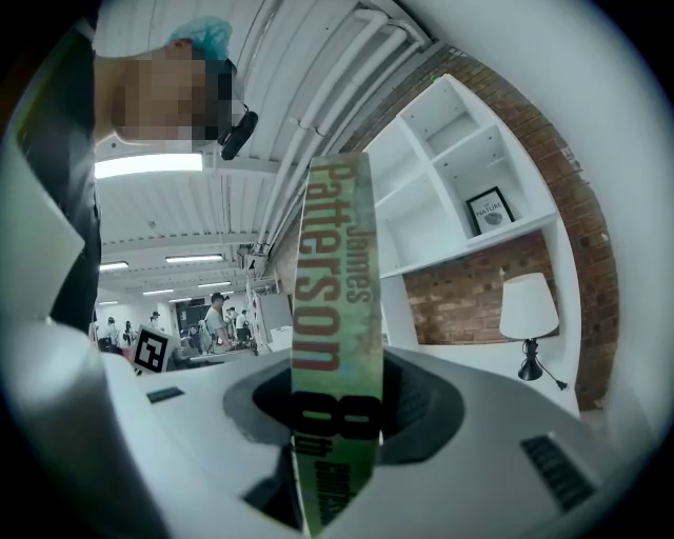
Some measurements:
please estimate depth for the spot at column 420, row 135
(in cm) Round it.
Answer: ~58 cm
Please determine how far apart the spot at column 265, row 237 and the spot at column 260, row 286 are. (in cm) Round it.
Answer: ~105 cm
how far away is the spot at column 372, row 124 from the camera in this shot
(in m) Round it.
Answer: ~0.99 m
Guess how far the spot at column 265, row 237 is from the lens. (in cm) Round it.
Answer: ~273 cm
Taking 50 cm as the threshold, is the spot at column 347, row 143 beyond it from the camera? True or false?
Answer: true
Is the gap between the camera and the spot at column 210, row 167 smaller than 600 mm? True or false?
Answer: false
